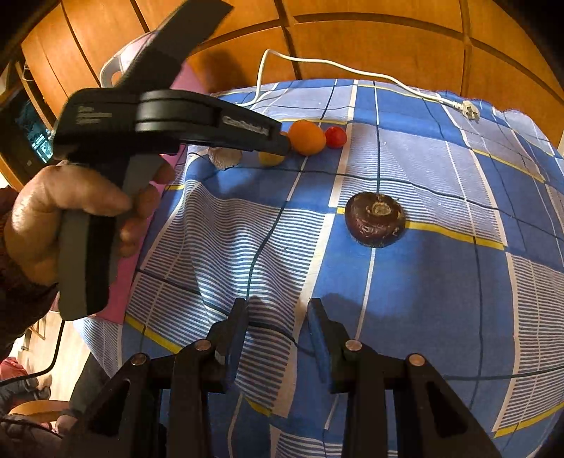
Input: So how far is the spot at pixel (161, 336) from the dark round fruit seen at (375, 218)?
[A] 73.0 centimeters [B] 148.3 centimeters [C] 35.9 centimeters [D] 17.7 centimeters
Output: D
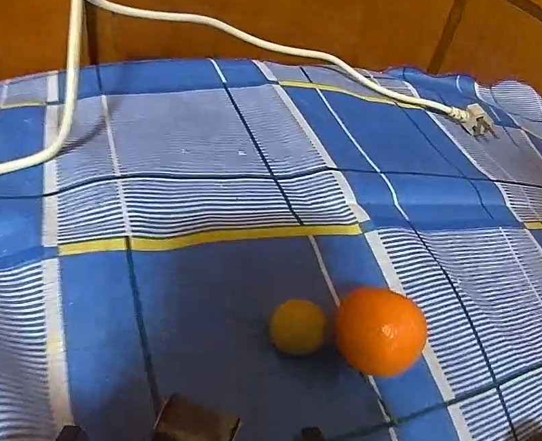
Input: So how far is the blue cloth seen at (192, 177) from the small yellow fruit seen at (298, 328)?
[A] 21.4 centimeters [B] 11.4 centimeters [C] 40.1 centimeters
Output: B
